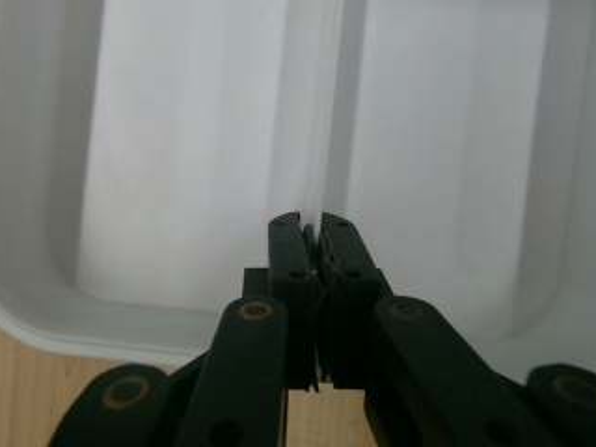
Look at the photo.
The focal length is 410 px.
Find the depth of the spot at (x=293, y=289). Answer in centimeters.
8.1 centimeters
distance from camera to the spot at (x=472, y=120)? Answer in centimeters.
19.7 centimeters
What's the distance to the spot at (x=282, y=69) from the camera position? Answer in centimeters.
19.0 centimeters
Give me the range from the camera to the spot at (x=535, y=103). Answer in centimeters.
19.8 centimeters
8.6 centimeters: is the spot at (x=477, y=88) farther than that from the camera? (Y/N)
Y
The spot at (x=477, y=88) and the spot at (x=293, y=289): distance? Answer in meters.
0.164 meters
